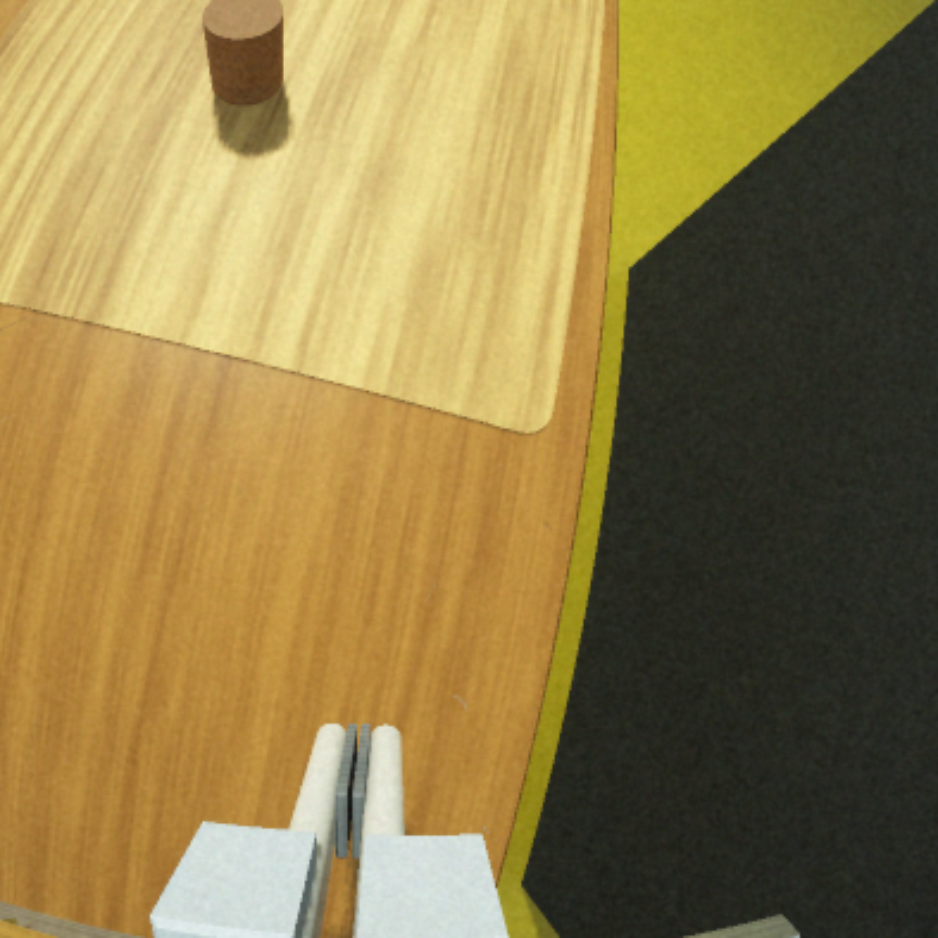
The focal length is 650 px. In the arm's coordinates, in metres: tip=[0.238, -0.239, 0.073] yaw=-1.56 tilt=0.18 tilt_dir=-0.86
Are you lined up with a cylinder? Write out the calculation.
Cylinder: pixel (244, 46)
Spot straight below the gripper: (341, 692)
Error right in the image ≈ -0.047 m
Error up in the image ≈ 0.222 m
Image right, in the arm's axes = (cos(yaw), sin(yaw)) = (cos(-1.56), sin(-1.56)) = (0.011, -1.000)
Image up, in the arm's axes = (-sin(yaw), cos(yaw)) = (1.000, 0.011)
Move = error right * image right + error up * image up = -0.047 * (0.011, -1.000) + 0.222 * (1.000, 0.011) = (0.221, 0.049) m
Target = tip + move = (0.238, -0.239) + (0.221, 0.049) = (0.459, -0.190) m
Length of the move = sqrt(0.221^2 + 0.049^2) = 0.226 m
Lined up (within 0.02 m)? 0.226 >= 0.02, so no
